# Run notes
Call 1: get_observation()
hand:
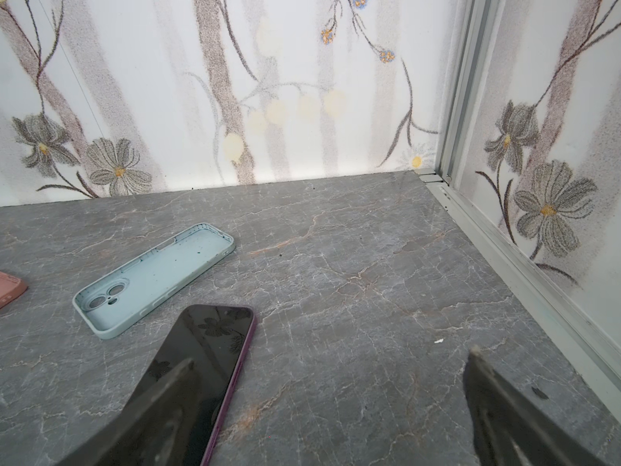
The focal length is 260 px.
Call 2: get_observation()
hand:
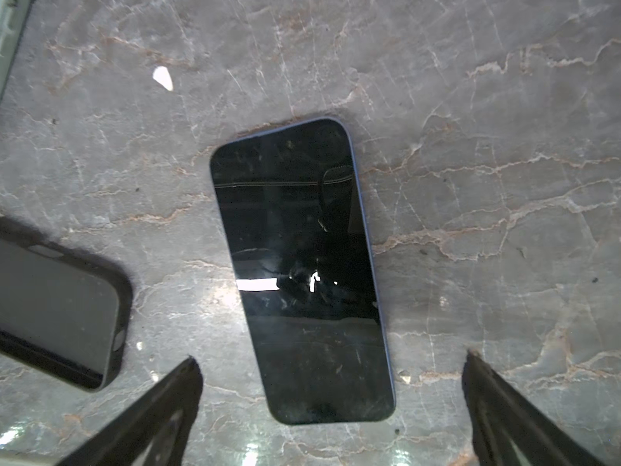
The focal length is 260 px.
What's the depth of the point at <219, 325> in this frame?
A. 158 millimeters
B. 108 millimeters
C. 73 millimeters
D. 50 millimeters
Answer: A.
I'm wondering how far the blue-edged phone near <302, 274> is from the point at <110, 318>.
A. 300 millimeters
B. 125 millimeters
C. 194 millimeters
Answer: B.
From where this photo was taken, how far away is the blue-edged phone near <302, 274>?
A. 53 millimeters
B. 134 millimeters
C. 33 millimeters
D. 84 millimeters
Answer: B.
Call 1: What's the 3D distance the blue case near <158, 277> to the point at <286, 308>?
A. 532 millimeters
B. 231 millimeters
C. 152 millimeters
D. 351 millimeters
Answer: C.
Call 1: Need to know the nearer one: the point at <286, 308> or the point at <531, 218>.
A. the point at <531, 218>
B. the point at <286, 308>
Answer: B.
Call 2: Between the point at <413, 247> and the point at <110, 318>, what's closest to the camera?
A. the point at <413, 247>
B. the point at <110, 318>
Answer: A.
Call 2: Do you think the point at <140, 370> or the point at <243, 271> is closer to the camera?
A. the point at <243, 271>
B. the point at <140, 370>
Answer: A.
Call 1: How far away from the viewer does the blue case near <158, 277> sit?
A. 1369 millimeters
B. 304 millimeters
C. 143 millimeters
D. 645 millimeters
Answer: B.
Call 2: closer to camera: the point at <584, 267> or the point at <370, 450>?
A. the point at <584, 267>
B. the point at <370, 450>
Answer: A.
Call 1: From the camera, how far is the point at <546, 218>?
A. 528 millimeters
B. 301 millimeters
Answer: B.
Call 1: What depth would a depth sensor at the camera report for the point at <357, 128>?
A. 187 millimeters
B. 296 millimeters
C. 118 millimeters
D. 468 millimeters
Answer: D.
